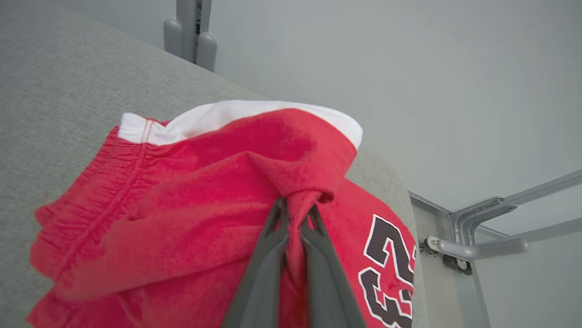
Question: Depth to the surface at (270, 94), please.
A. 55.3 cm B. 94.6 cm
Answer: A

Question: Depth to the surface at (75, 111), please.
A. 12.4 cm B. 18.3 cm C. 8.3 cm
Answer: B

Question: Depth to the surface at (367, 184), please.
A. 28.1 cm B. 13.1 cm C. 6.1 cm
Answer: A

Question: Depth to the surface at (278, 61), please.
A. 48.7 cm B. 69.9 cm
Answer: A

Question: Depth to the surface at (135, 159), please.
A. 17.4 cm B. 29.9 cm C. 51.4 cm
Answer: A

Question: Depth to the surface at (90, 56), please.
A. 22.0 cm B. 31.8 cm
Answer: A

